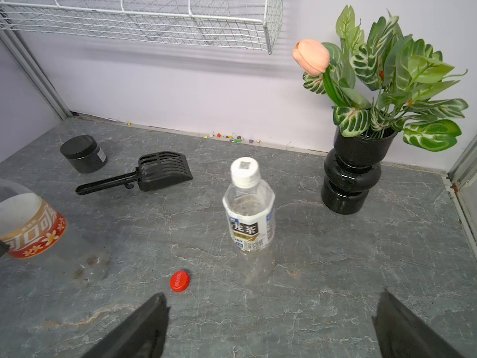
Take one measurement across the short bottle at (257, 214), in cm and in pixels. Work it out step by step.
Real span ≈ 5.5 cm
Opposite edges: (228, 222), (274, 211)
Span in pixels = √((274 - 228)² + (222 - 211)²) = 47 px
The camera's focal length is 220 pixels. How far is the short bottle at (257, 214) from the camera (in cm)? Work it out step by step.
Depth = focal length × real span / span in pixels = 220 × 5.5 / 47 = 25.7 cm
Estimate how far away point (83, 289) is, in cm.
35.6
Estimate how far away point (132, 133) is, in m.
0.64
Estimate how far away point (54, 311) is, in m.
0.34
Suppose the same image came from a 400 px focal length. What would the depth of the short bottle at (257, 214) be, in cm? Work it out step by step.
Depth = focal length × real span / span in pixels = 400 × 5.5 / 47 = 46.8 cm
